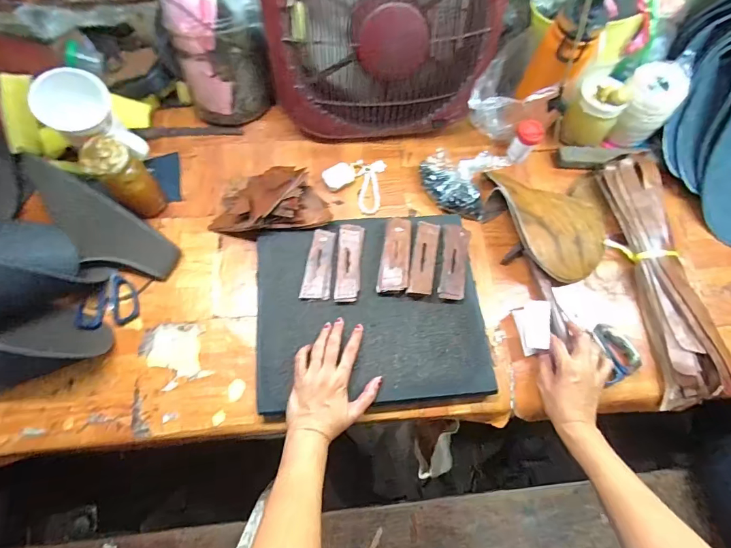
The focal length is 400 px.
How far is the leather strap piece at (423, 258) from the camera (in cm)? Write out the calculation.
Opposite edges: (429, 222), (418, 295)
Real size ≈ 11.4 cm
Size in pixels = √((429 − 418)² + (295 − 222)²) = 74 px
Distance = focal length × real size ÷ size in pixels = 400 × 11.4 ÷ 74 = 61.6 cm
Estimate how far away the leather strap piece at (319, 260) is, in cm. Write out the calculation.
Opposite edges: (328, 230), (313, 300)
Real size ≈ 10.9 cm
Size in pixels = √((328 − 313)² + (300 − 230)²) = 72 px
Distance = focal length × real size ÷ size in pixels = 400 × 10.9 ÷ 72 = 60.6 cm
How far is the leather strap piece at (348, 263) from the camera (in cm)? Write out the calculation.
Opposite edges: (351, 224), (345, 302)
Real size ≈ 12.0 cm
Size in pixels = √((351 − 345)² + (302 − 224)²) = 78 px
Distance = focal length × real size ÷ size in pixels = 400 × 12.0 ÷ 78 = 61.5 cm
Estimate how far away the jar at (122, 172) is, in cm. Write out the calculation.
Opposite edges: (86, 141), (163, 211)
Real size ≈ 15.6 cm
Size in pixels = √((163 − 86)² + (211 − 141)²) = 104 px
Distance = focal length × real size ÷ size in pixels = 400 × 15.6 ÷ 104 = 60.0 cm
